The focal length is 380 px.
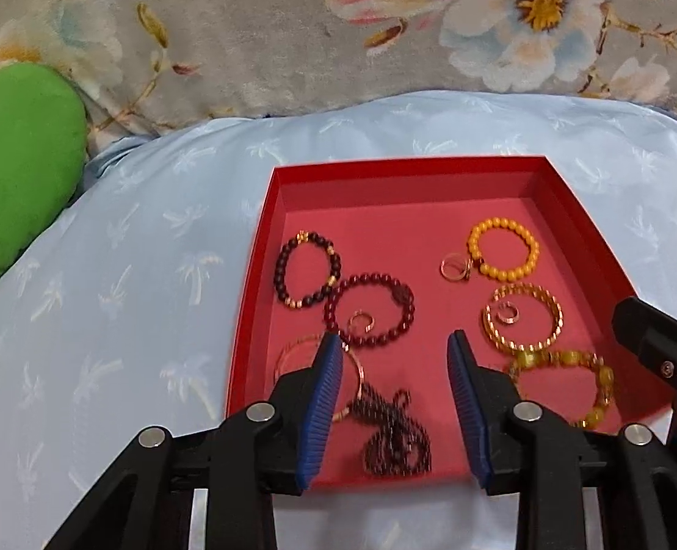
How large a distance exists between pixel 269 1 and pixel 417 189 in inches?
10.82

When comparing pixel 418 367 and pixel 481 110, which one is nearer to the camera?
pixel 418 367

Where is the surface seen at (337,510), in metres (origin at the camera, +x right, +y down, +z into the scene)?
(-0.005, 0.127, 0.174)

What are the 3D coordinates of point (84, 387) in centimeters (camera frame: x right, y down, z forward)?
(-19.7, 8.9, 23.1)

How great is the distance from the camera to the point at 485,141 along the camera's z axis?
0.343 metres

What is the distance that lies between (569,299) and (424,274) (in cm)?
11.3

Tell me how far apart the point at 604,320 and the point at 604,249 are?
50 millimetres

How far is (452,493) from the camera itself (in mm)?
171

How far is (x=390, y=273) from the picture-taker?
0.276 metres

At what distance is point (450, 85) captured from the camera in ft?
1.423

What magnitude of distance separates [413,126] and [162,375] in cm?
33.0

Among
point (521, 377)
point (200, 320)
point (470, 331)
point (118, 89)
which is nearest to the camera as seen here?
point (521, 377)

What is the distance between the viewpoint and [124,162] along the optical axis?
15.75 inches

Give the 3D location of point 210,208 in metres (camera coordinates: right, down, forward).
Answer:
(-0.122, -0.060, 0.338)

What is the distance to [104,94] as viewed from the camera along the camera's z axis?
42.1 cm

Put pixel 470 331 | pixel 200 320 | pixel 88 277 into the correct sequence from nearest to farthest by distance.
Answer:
pixel 470 331 < pixel 200 320 < pixel 88 277

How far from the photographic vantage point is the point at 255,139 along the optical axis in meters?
0.398

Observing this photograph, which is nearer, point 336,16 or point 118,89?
point 336,16

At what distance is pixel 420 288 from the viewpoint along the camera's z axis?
26.5 centimetres

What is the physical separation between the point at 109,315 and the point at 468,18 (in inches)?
18.94

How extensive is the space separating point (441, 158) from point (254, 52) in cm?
27.7

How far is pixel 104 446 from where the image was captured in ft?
0.663
